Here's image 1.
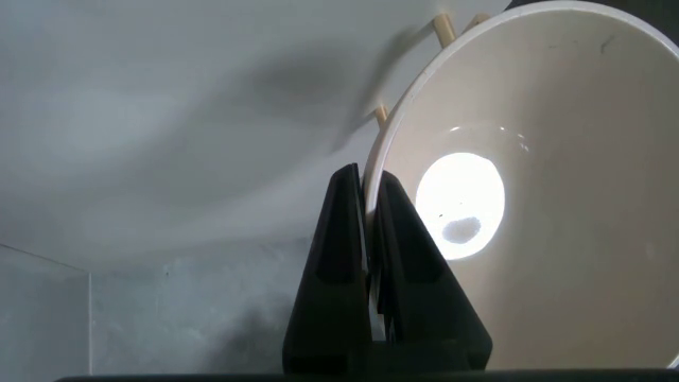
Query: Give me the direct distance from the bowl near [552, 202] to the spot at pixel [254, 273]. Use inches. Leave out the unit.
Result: 26.4
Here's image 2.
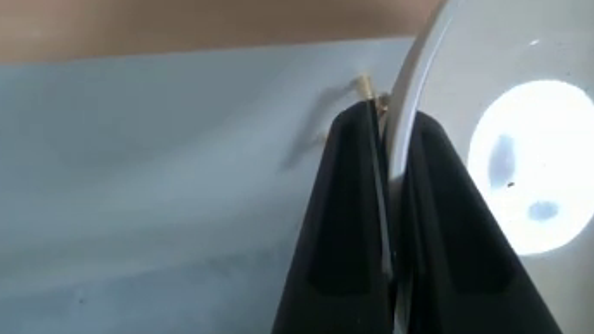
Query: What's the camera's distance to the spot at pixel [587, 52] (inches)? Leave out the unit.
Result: 5.9
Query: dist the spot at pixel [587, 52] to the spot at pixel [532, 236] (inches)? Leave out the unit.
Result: 2.2
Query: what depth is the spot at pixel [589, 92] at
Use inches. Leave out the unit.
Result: 6.1
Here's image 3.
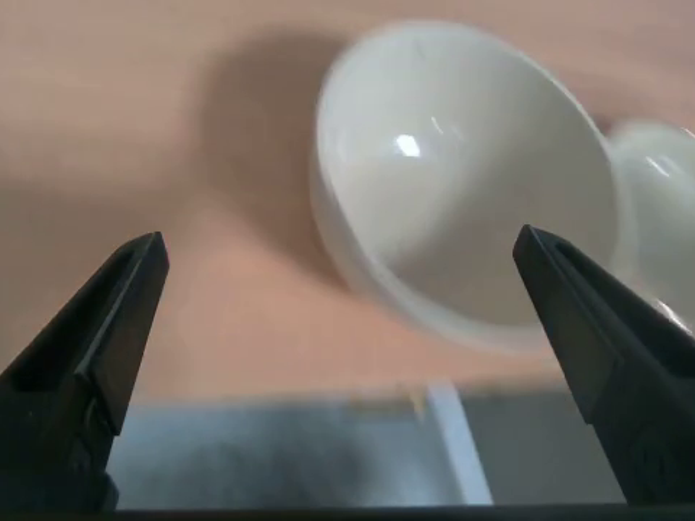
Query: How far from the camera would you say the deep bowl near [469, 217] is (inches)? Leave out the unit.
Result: 9.1
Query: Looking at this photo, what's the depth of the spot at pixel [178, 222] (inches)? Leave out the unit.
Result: 7.2
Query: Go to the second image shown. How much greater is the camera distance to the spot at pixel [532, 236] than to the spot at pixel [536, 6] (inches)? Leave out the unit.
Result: 1.1
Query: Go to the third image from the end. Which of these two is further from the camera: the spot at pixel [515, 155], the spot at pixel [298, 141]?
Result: spot at pixel [298, 141]
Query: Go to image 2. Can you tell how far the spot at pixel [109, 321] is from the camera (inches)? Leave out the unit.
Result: 34.2
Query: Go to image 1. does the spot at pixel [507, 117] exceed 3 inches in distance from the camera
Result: Yep
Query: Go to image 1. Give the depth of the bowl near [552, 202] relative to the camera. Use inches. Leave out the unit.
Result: 6.6
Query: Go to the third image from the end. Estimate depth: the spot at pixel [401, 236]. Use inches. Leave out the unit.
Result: 3.6
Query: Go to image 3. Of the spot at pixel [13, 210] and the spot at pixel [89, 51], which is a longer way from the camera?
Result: spot at pixel [89, 51]
